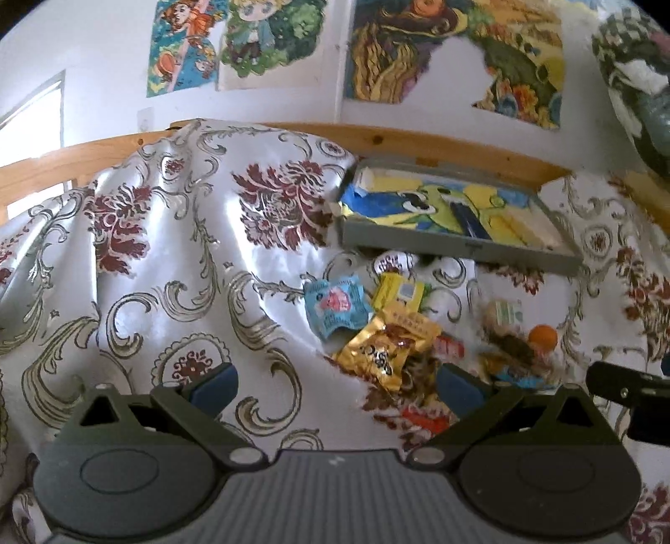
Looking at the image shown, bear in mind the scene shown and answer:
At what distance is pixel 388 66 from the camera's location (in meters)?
0.55

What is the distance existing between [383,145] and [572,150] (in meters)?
0.50

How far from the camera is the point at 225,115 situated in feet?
2.10

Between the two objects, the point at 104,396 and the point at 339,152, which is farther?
the point at 339,152

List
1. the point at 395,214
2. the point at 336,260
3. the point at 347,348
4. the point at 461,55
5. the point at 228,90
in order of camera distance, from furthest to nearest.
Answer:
the point at 228,90 → the point at 461,55 → the point at 395,214 → the point at 336,260 → the point at 347,348

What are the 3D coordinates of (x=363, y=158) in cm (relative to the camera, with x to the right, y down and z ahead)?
(5.2, -27.2, 59.7)

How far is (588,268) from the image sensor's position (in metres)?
0.37

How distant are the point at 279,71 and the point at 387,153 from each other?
1.071 feet

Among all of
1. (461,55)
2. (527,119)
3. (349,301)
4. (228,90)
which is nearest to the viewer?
(349,301)

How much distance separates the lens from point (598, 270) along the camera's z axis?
0.35 metres

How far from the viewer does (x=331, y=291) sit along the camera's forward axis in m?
0.34

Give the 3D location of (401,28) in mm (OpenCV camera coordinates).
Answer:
(143, -585, 497)

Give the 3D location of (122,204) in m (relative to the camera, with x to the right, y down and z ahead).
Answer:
(-0.269, -0.107, 0.309)

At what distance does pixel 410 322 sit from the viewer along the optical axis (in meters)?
0.30

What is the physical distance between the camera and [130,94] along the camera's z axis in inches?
24.38

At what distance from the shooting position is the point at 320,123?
57.9 centimetres

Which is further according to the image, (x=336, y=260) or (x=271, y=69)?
(x=271, y=69)

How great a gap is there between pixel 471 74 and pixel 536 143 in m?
0.22

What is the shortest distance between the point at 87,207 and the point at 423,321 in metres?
0.37

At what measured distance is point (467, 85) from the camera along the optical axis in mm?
543

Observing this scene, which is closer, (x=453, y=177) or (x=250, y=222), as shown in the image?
(x=250, y=222)

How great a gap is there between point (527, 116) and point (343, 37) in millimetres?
465

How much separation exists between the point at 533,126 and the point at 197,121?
73.4 centimetres
